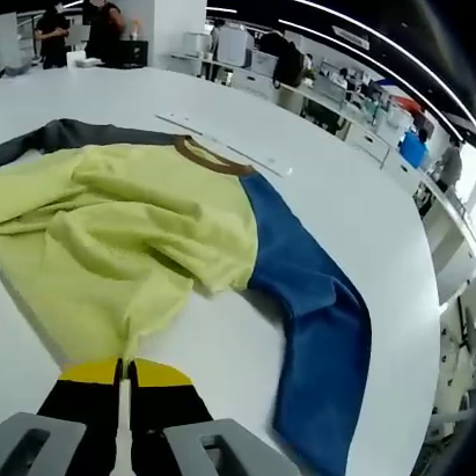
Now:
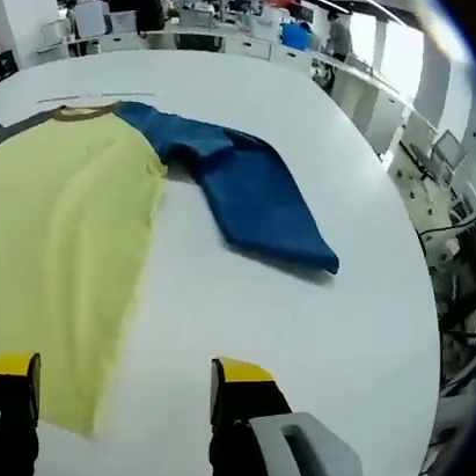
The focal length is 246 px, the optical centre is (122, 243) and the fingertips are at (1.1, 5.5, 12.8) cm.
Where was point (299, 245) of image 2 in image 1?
[323, 452]
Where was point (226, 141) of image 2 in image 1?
[329, 298]
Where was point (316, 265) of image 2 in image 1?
out of view
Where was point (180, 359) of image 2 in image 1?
out of view
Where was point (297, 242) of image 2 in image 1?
[323, 450]
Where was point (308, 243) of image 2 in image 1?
[331, 454]
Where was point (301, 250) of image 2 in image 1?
[321, 462]
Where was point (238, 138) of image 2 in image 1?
[342, 293]
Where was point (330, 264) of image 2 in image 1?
out of view
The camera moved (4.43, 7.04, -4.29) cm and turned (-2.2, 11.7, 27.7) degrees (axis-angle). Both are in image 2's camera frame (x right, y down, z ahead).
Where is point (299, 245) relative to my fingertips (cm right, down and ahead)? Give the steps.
Match in image 1: (323, 452)
Lens distortion: too large to triangulate
Depth ≈ 16.5 cm
Right of the camera ≈ 14.7 cm
Down from the camera ≈ 0.1 cm
From the fingertips = (right, down, depth) - fingertips = (14.7, 0.1, 16.5) - (1.1, 5.5, 12.8) = (13.6, -5.4, 3.7) cm
Is that point where the fingertips would close? no
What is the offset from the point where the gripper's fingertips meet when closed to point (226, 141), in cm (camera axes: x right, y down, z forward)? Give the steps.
Match in image 1: (329, 298)
Lens distortion: large, but it has little effect on this depth
With the camera's turn undone = (329, 298) rotated by (2.2, -11.7, -27.7) degrees = (256, 204)
Parallax in y = 204 - 141 = 63 px
Pixels from centre = 204 - 243 = -39 px
Depth = (focal length · move down - pixels from centre · move ahead) / parallax = (246 · 7.04 - (-39) · (-4.29)) / 63 = (1731.84 - 167.31) / 63 = 1564.53 / 63 = 24.8 cm
Right of the camera ≈ 12.0 cm
Down from the camera ≈ -11.8 cm
From the fingertips = (right, down, depth) - fingertips = (12.0, -11.8, 24.8) - (1.1, 5.5, 12.8) = (10.9, -17.3, 12.0) cm
Is that point where the fingertips would close? no
